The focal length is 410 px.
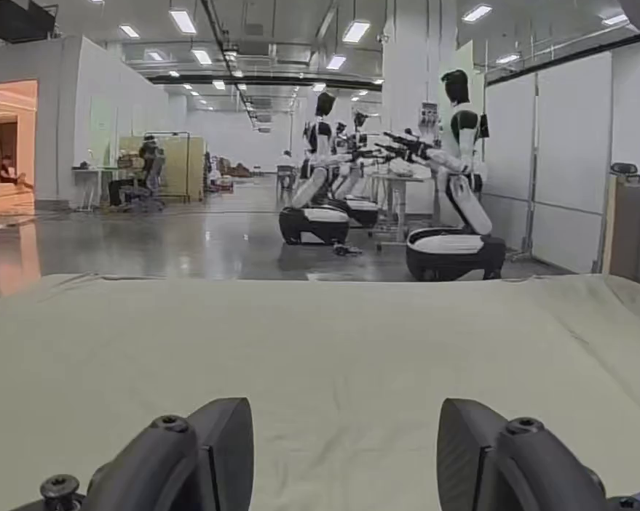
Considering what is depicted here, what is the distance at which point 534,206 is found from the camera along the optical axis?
347.6cm

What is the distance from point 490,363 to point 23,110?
27.206 ft

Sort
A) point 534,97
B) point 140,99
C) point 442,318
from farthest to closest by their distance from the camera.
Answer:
point 140,99 → point 534,97 → point 442,318

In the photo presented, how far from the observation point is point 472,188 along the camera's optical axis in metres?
2.844

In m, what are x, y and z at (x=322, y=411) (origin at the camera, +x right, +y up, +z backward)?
(0.001, -0.224, -0.566)

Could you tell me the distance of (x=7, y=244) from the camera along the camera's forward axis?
12.903ft

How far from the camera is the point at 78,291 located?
3.420 feet

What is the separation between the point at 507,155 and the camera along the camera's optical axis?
391.3 cm

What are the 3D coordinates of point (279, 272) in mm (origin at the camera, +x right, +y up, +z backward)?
(-326, -138, -3360)

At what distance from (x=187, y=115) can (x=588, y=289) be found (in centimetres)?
784.6

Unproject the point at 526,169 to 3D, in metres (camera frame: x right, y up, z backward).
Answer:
(1.974, 0.805, -3.571)

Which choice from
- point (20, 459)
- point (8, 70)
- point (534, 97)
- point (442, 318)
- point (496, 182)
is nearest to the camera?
point (20, 459)

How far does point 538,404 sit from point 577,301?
2.081 ft

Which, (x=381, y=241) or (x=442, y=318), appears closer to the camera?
(x=442, y=318)

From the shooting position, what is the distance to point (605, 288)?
1130 mm

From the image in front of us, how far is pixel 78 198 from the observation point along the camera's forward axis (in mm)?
6412

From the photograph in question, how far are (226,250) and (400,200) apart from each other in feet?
6.700

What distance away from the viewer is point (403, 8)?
5.794 meters

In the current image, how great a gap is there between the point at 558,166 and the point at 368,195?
10.044ft

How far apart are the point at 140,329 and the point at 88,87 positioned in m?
7.282

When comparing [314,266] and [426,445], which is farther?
[314,266]

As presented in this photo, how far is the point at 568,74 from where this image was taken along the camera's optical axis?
2789mm

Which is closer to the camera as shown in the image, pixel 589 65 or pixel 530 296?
pixel 530 296
